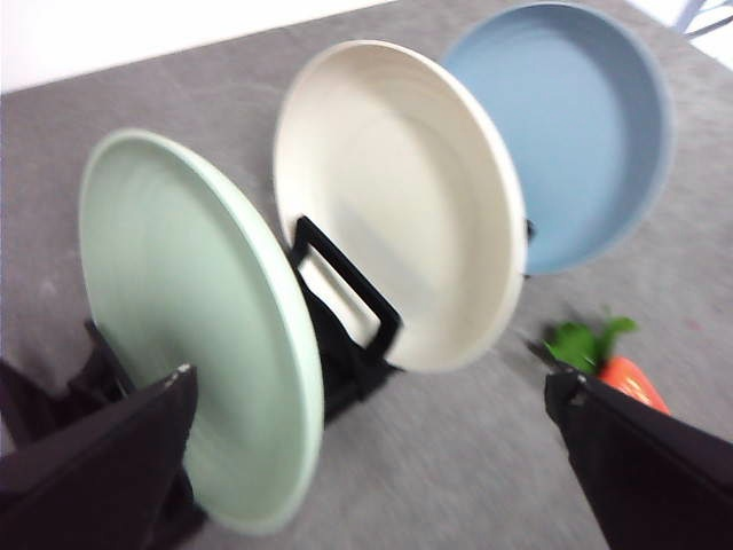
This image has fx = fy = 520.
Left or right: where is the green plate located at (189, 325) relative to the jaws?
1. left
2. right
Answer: 1
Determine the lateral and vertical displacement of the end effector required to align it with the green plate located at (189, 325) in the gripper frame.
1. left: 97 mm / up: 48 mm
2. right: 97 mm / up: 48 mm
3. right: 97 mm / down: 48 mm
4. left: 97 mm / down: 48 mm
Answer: 4
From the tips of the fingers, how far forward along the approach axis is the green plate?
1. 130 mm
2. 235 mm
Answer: 1
